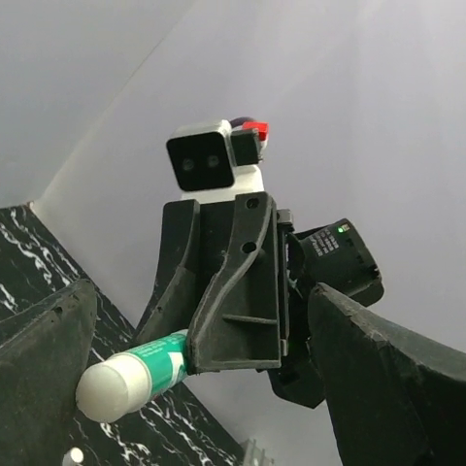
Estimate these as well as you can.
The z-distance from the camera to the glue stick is 0.128m.
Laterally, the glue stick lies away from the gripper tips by 0.021m to the left.
